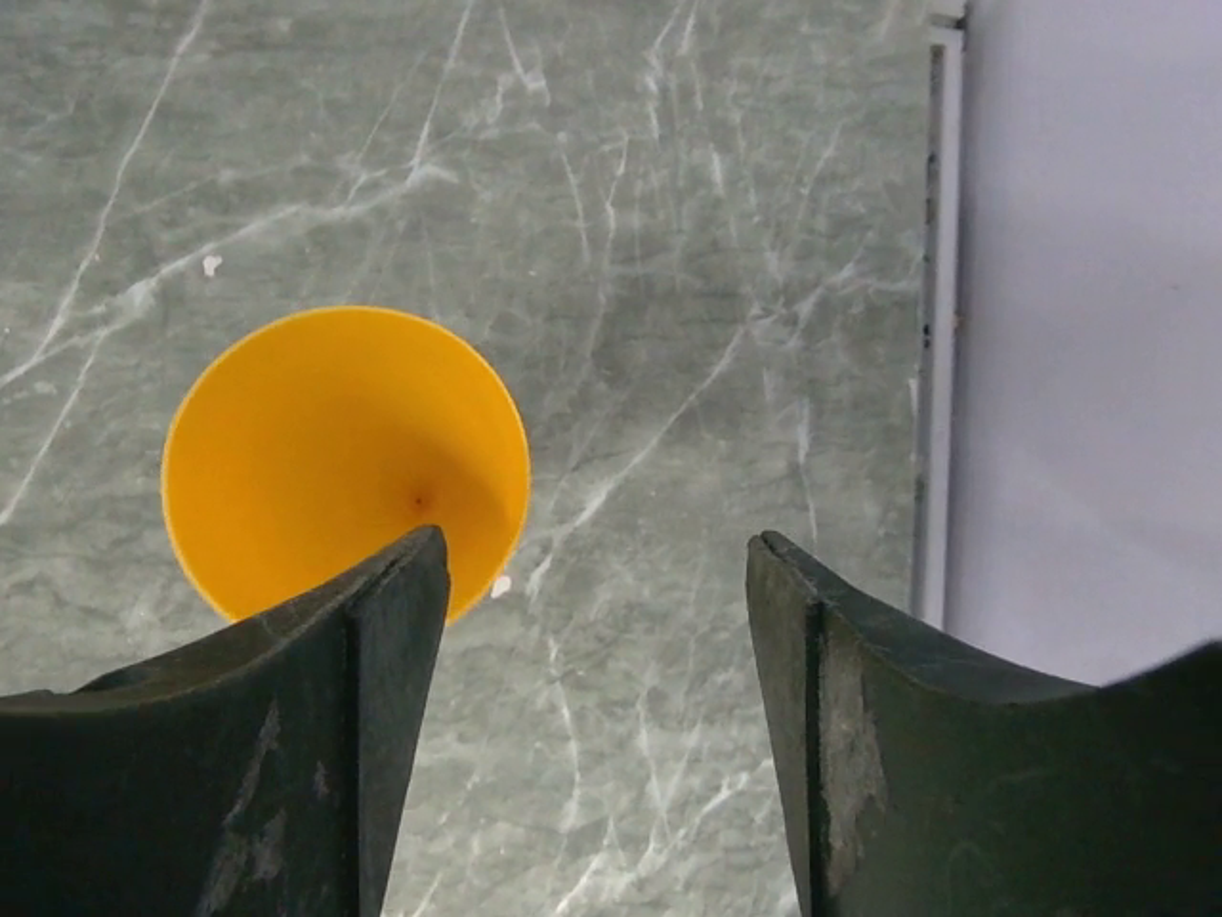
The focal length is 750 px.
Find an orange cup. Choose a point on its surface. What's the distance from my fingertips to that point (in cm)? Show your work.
Where the fingertips would meet: pixel (609, 538), depth ≈ 14.9 cm
Orange cup: pixel (346, 428), depth ≈ 22.8 cm
Ahead = object depth - fingertip depth = 22.8 - 14.9 = 7.9 cm
Right of the fingertips ≈ -8.2 cm
Down from the fingertips ≈ -2.4 cm
Straight-line distance = √(ahead² + right² + down²) = √(7.9² + (-8.2)² + (-2.4)²) = 11.6 cm
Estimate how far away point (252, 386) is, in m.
0.186
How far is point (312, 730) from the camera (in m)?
0.082
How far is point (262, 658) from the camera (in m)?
0.079
